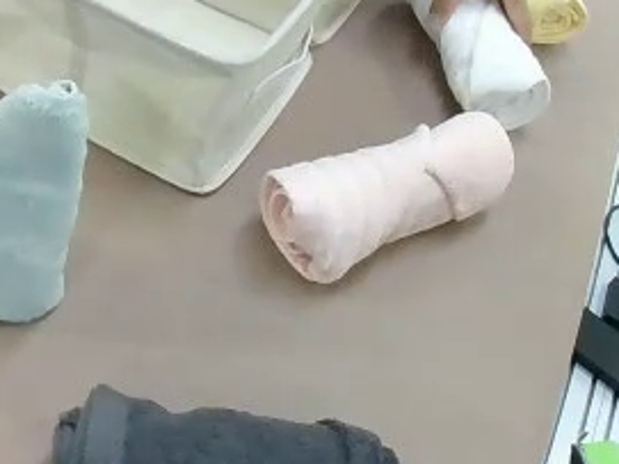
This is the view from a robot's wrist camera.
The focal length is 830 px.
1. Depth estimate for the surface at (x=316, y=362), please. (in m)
~0.589 m.
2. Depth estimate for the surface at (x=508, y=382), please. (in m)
~0.627 m.
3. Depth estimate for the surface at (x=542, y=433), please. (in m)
~0.609 m.
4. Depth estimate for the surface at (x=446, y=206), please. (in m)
~0.650 m.
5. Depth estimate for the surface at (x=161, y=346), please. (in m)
~0.560 m.
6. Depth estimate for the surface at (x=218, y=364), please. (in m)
~0.565 m.
